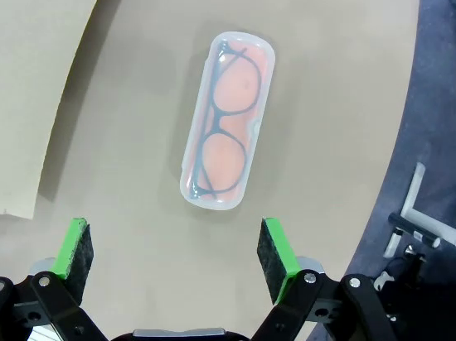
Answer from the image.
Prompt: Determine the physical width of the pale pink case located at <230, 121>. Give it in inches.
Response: ~2.5 inches

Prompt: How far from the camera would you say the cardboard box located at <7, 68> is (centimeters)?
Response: ~21.3 centimeters

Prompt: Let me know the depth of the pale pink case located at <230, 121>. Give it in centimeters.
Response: ~28.4 centimeters

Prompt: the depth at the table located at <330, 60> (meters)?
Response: ~0.281 meters

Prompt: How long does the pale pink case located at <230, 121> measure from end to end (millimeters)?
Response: ~175 millimeters

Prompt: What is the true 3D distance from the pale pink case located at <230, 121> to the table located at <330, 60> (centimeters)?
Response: ~12.5 centimeters

